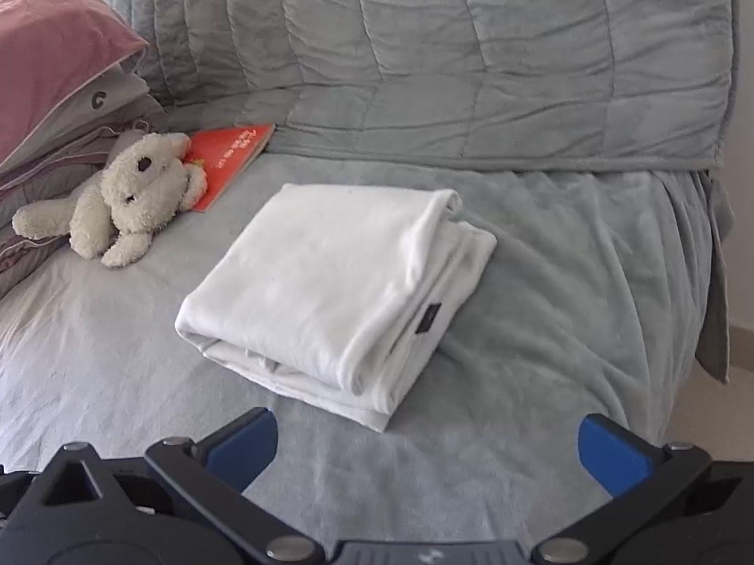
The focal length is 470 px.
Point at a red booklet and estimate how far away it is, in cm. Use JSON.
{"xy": [224, 153], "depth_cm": 62.6}
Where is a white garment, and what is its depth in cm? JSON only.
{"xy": [335, 297], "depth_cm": 29.8}
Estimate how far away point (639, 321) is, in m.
0.308
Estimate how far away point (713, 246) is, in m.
0.416
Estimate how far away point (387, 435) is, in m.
0.282
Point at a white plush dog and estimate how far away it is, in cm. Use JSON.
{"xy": [144, 187], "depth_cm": 51.4}
